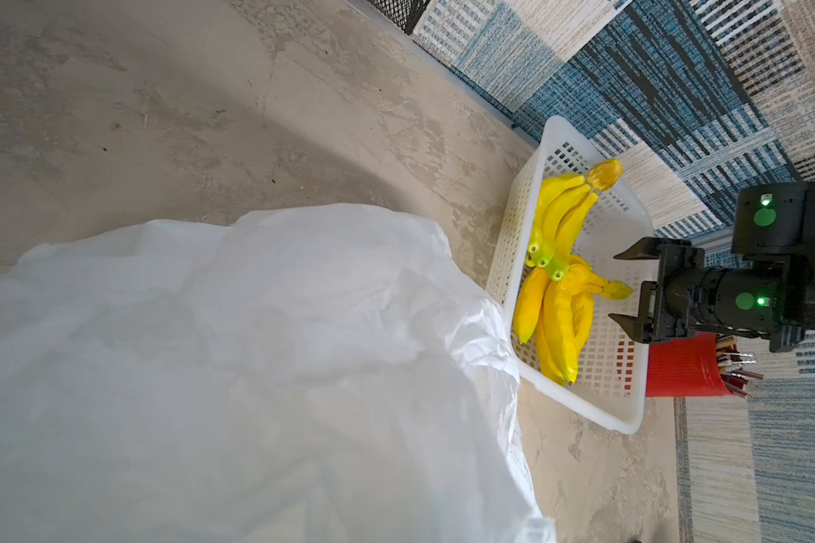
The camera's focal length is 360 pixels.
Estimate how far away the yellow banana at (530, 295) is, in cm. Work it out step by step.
Physical size ≈ 9.7 cm
Edges: (518, 339), (539, 268)
Apparent size = sqrt((539 - 518)^2 + (339 - 268)^2) = 74 px
Distance = focal length * physical size / apparent size = 360 * 9.7 / 74 = 47.2 cm
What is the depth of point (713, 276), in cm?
37.1
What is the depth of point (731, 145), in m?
0.621
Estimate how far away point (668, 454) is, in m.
0.707
